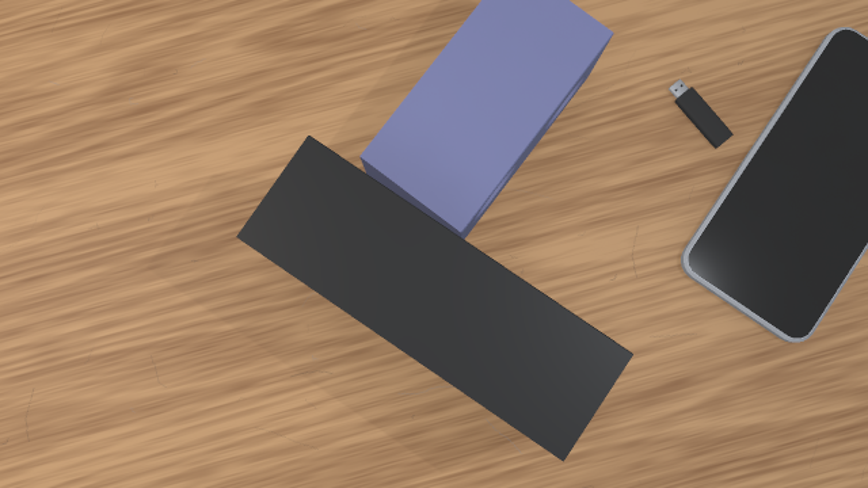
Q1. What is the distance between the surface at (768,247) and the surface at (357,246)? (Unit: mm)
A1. 224

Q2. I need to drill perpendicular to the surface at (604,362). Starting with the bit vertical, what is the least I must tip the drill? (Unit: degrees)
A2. 0

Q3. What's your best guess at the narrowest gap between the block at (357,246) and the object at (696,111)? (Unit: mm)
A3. 124

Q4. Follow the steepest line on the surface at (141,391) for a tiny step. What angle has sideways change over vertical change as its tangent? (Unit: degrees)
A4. 90

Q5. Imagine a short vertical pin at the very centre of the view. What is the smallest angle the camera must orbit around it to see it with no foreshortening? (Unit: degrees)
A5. 84

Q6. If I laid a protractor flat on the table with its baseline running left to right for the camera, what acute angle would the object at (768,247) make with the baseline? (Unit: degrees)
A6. 55

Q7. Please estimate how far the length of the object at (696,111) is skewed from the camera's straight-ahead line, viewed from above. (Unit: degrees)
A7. 40

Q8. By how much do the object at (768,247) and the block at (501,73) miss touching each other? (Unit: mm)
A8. 91

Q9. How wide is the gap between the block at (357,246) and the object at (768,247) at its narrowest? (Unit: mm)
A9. 65

